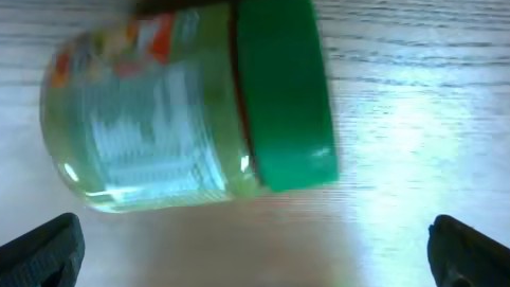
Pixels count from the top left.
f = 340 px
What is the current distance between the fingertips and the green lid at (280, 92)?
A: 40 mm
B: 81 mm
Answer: A
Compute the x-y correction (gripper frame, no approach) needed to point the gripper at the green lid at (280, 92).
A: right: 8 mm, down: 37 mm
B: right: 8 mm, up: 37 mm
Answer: B
